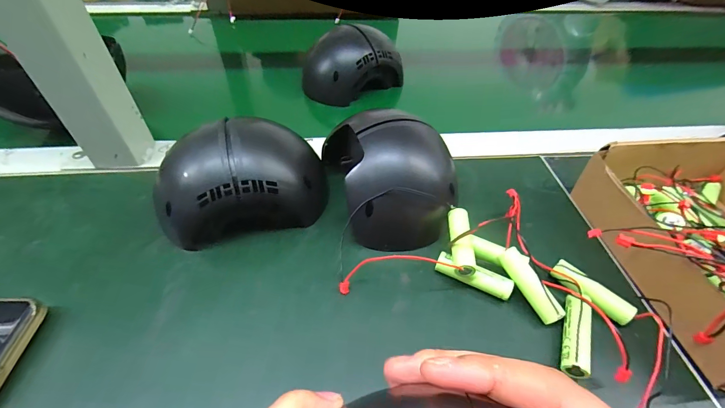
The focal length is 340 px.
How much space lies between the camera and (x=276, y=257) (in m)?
0.24

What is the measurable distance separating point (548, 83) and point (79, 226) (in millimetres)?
931

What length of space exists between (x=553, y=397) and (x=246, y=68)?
0.75 meters

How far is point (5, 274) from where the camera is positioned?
0.23m

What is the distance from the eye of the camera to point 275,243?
252 mm

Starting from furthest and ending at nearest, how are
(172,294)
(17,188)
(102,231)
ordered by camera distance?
(17,188), (102,231), (172,294)

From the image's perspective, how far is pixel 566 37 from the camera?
2.481 feet

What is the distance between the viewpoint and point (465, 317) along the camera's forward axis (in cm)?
21.9

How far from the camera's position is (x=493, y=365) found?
0.11 m

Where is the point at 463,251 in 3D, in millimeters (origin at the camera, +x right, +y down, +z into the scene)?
(66, 31, 221)

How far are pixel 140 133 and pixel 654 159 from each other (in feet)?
1.45

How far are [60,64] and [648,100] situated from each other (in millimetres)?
1081

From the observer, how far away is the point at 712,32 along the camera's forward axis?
764 millimetres

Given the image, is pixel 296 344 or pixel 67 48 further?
pixel 67 48

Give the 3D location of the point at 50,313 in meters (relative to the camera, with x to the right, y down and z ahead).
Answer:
(-0.194, 0.068, 0.212)

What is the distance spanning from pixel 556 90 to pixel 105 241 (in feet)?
3.03

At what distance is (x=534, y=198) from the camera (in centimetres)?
29.4

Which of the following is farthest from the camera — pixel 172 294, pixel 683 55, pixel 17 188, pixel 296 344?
pixel 683 55

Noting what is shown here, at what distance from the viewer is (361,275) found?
237mm

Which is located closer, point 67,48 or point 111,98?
point 67,48

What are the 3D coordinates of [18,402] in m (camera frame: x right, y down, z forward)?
(-0.182, 0.105, 0.180)

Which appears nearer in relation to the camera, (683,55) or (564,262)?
(564,262)

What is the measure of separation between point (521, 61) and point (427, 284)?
84.5 cm
